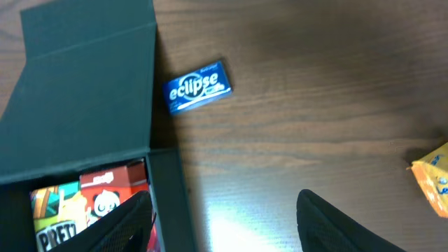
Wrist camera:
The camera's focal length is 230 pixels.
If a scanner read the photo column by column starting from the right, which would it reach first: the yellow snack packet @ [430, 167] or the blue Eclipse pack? The yellow snack packet.
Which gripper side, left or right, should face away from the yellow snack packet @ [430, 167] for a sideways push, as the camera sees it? Left.
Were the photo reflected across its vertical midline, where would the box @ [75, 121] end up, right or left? Right.
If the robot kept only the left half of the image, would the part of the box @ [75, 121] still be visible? Yes.
